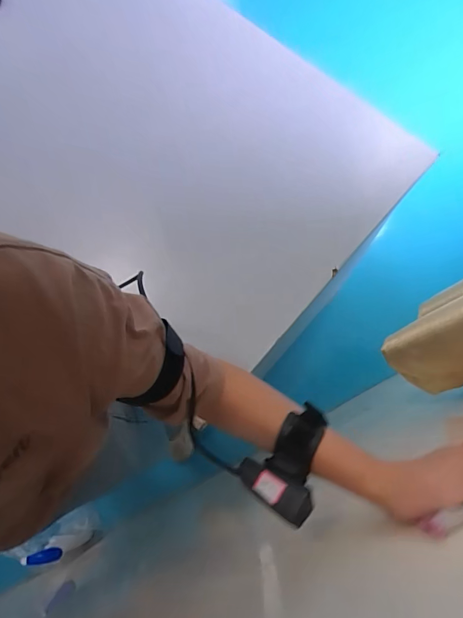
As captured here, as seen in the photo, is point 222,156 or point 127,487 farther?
point 127,487

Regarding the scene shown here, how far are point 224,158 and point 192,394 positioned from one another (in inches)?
31.13

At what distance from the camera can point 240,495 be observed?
44.78 inches

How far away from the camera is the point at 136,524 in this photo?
3.664ft

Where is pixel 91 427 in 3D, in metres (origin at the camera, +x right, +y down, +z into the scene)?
(-0.124, 0.107, 0.347)

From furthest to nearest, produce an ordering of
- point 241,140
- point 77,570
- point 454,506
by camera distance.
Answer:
point 77,570
point 241,140
point 454,506

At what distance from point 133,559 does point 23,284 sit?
43.76 inches

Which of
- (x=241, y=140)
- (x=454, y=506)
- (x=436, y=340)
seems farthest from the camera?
(x=241, y=140)

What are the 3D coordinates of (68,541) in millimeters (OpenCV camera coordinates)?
(-454, 651, 1072)

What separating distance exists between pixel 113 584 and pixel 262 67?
128.0 cm

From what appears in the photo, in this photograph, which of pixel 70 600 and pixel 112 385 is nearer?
pixel 112 385

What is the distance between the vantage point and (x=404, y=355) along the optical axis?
1.785 feet

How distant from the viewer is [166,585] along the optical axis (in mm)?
994

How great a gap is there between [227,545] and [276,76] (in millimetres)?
1153

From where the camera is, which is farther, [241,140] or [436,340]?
[241,140]

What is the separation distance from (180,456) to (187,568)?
29.6 centimetres

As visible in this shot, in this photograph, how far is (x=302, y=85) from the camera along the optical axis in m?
0.73

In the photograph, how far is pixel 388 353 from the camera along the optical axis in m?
0.58

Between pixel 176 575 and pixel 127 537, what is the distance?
0.585 ft

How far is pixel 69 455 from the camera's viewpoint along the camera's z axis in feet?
1.16

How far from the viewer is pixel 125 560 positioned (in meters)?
1.05

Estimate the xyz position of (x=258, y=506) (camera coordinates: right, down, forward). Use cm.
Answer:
(8.2, 59.3, 111.6)

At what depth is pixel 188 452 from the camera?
116.4 centimetres
